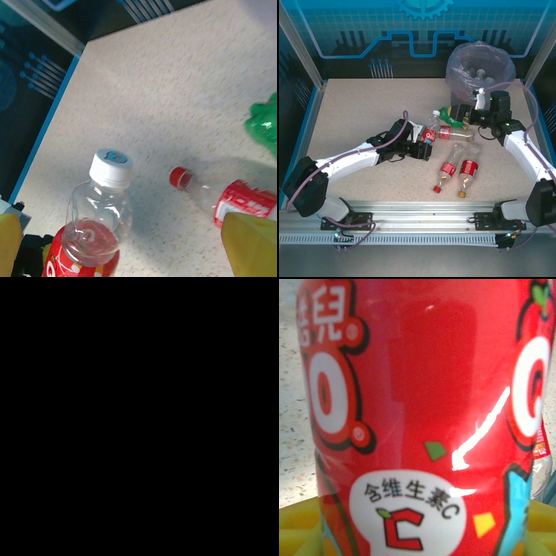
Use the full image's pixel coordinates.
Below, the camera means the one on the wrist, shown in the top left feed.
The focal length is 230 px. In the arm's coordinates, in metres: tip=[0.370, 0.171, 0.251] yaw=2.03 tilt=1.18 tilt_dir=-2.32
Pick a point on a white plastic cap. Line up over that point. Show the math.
White plastic cap: at (111, 167)
Spot straight below the gripper: (264, 263)
Gap right in the picture ≈ -0.040 m
Gap up in the picture ≈ 0.053 m
Picture right, in the arm's axes = (cos(yaw), sin(yaw)) = (cos(2.03), sin(2.03)) = (-0.443, 0.896)
Picture up, in the arm's axes = (-sin(yaw), cos(yaw)) = (-0.896, -0.443)
Move = gap right × picture right + gap up × picture up = -0.040 × (-0.443, 0.896) + 0.053 × (-0.896, -0.443) = (-0.030, -0.059) m
Goal = tip + move = (0.370, 0.171) + (-0.030, -0.059) = (0.340, 0.112) m
Length of the move = √((-0.030)² + (-0.059)²) = 0.066 m
Lined up to begin with (within 0.02 m)? 0.066 ≥ 0.02, so no
